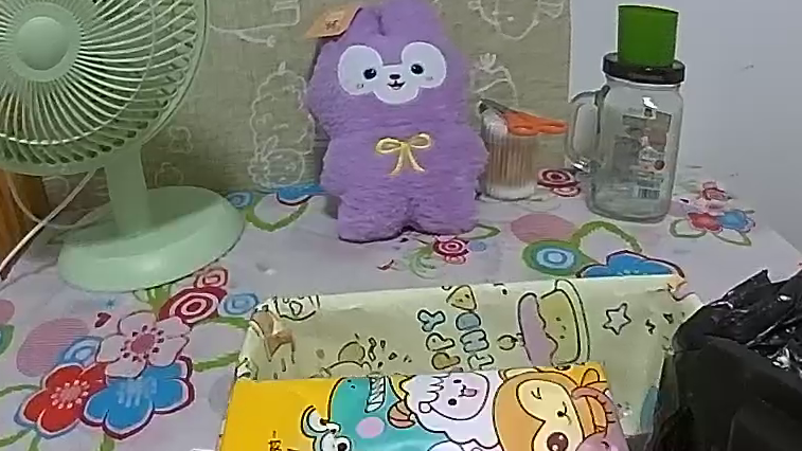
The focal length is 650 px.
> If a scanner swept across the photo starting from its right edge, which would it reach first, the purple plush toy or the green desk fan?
The purple plush toy.
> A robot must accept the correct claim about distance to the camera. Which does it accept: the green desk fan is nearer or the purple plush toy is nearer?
The green desk fan is nearer.
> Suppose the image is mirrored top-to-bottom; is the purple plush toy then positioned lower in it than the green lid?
No.
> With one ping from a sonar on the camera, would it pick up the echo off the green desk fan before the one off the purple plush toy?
Yes.
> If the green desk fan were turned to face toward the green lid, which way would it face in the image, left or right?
Right.
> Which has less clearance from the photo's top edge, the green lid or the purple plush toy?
The green lid.
